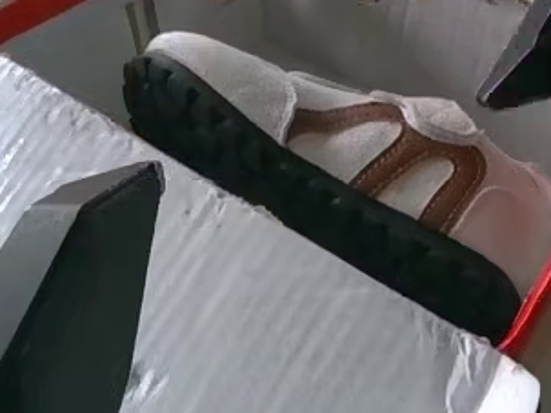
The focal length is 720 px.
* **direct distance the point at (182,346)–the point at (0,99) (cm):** 8
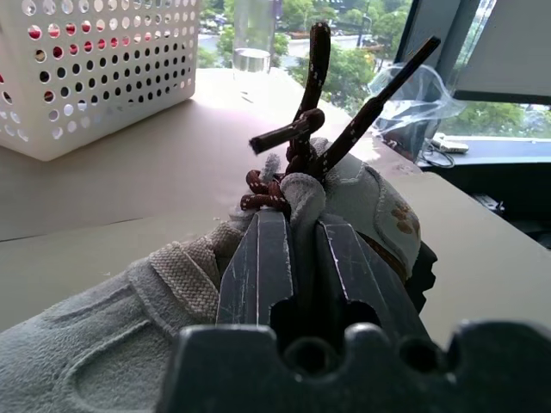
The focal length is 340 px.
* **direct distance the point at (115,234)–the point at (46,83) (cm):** 14
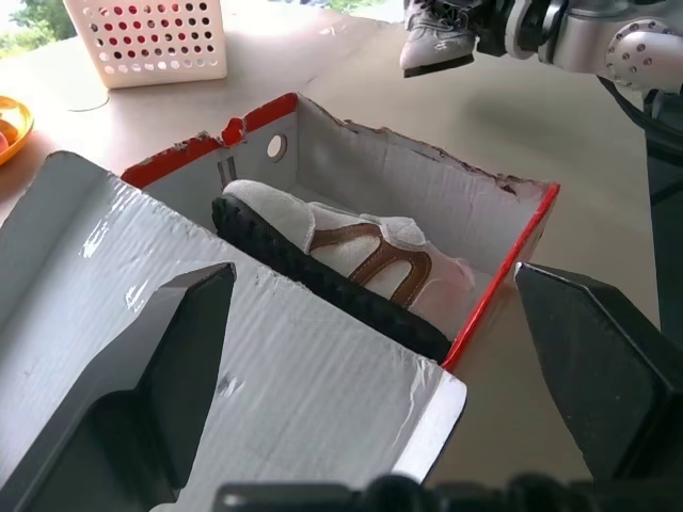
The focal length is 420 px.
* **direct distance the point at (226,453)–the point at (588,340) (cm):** 11
